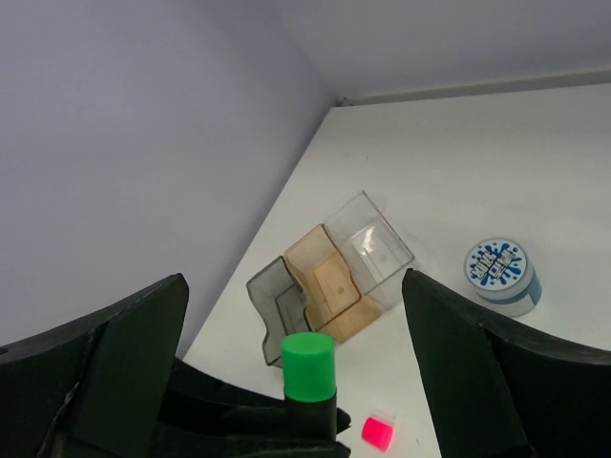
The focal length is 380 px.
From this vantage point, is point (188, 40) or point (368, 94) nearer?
point (188, 40)

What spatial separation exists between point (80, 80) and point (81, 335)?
597 millimetres

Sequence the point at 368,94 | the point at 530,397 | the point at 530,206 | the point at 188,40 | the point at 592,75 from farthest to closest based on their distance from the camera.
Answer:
the point at 368,94 > the point at 188,40 > the point at 592,75 > the point at 530,206 > the point at 530,397

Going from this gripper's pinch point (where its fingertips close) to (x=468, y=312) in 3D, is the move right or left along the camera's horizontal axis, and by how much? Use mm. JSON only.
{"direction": "right", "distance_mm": 47}

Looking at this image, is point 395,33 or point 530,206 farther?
point 395,33

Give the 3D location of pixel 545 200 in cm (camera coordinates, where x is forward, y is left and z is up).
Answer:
(46.2, -29.5, 3.8)

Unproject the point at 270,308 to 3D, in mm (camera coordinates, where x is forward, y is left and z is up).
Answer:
(624, 61, -127)

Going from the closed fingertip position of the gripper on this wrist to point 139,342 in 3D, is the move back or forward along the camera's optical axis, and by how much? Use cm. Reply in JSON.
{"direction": "back", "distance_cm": 4.2}

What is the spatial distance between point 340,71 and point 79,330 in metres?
0.819

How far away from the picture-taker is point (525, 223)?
46.2cm

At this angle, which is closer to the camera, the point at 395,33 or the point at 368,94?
the point at 395,33

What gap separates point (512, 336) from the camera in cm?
8.0

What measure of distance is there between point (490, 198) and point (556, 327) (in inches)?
7.45

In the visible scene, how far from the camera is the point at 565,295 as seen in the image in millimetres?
396

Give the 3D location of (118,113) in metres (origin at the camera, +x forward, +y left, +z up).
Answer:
(0.591, 0.298, 0.188)

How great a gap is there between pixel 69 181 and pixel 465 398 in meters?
0.630

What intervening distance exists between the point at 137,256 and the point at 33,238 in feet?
0.506

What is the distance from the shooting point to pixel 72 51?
536 mm

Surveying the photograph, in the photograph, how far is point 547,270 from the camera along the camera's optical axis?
419 mm

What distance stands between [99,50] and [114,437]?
624 millimetres

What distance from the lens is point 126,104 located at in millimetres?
596

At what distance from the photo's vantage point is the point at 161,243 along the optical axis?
0.679 metres

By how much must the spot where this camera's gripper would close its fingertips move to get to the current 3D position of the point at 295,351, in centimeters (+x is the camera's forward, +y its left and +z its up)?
(2.7, 0.0, -3.7)

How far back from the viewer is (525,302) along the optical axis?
39.2 cm

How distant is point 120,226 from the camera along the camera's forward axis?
0.626 meters

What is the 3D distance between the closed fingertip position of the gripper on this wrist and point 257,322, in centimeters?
52.3

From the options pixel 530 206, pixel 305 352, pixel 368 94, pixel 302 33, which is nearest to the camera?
pixel 305 352
